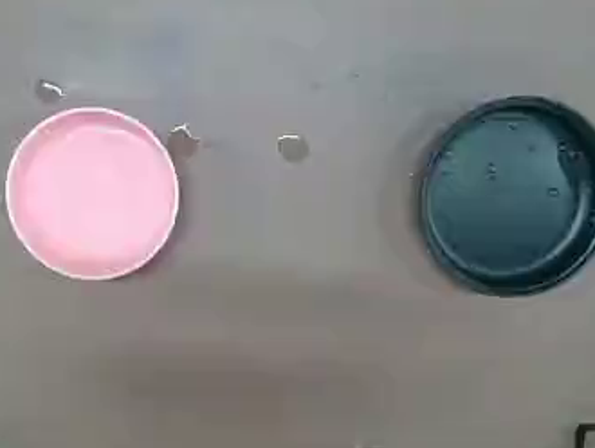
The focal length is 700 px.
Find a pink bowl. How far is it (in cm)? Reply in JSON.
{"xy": [92, 183], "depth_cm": 57.4}
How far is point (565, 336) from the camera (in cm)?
61.4
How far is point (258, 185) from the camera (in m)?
0.595
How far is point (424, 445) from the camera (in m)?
0.630
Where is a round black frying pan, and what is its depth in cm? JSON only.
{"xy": [521, 201], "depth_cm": 59.3}
